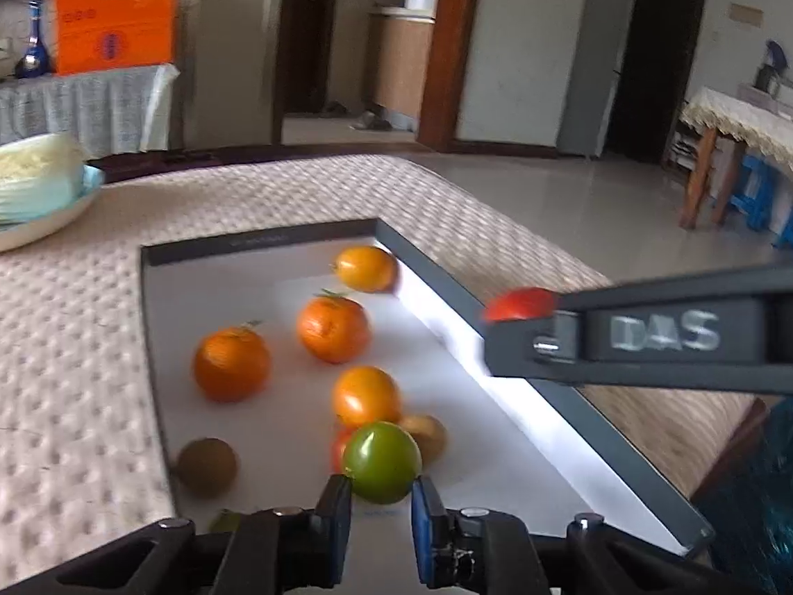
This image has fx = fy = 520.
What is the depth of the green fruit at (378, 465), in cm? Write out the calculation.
Actual size ≈ 2.4 cm
Endpoints: (361, 496), (401, 428)
Size in pixels = √((401 − 361)² + (496 − 428)²) = 79 px
Depth = focal length × actual size / size in pixels = 520 × 2.4 / 79 = 15.8 cm
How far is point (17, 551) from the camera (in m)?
0.17
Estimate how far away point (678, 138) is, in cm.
340.1
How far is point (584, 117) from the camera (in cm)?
297.4
